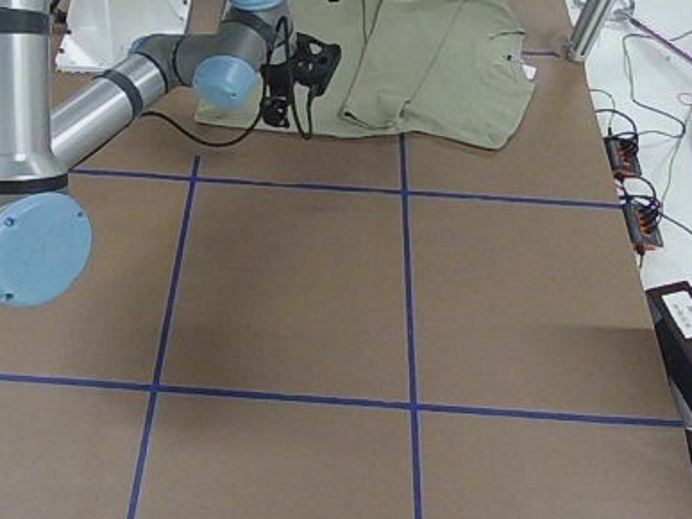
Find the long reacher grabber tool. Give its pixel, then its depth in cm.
(624, 13), 167.9 cm
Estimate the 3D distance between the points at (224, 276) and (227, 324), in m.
0.09
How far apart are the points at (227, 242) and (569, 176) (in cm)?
66.2
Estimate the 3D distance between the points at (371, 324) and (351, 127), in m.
0.42
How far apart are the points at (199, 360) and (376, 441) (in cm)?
29.8
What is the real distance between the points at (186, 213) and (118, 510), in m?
0.50
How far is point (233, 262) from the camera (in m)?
1.15
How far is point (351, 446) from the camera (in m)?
0.97
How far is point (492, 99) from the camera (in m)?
1.37
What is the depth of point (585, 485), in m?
0.94
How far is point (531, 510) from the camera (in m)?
0.92
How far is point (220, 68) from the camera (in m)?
0.87
